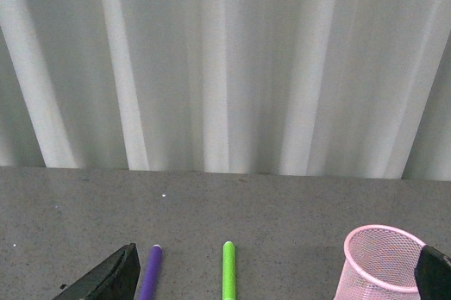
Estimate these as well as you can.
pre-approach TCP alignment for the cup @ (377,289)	11.4 centimeters to the right and 16.8 centimeters down
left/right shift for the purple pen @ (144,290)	12.4 centimeters to the left
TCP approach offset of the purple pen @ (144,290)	21.0 centimeters
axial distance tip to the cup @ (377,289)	14.6 centimeters
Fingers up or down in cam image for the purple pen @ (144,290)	Down
